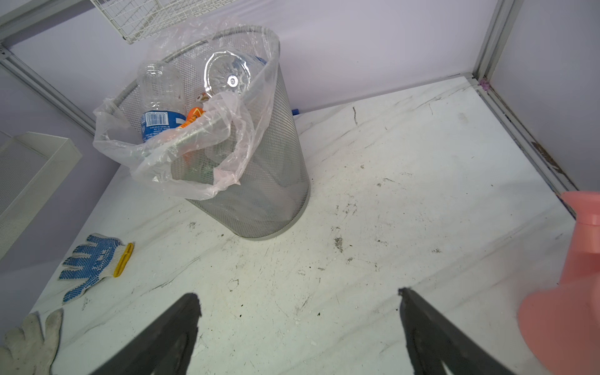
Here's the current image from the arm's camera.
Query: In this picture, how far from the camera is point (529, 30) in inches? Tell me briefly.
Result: Depth: 16.4 inches.
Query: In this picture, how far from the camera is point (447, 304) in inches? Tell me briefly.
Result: Depth: 11.8 inches.
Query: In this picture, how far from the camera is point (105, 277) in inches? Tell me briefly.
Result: Depth: 19.7 inches.
